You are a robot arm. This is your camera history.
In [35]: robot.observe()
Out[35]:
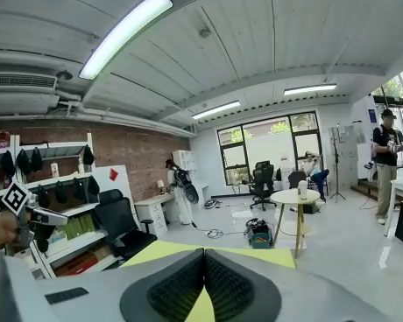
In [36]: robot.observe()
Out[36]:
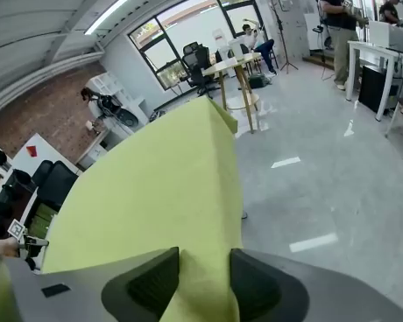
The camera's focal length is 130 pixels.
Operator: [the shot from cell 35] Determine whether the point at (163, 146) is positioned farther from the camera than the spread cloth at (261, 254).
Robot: yes
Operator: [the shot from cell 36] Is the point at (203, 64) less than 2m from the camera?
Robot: no
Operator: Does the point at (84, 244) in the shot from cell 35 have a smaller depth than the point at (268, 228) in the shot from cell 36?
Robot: no
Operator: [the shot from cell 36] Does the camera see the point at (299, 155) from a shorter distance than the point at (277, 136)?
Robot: yes
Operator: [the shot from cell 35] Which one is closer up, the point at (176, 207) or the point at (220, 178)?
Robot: the point at (176, 207)
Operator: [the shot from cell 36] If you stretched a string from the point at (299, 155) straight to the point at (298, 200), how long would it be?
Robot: 0.60m
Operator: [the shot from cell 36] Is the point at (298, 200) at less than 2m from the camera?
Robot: yes
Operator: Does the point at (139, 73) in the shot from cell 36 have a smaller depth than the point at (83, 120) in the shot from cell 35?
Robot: no
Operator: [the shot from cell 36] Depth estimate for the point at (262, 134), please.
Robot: 1.93m
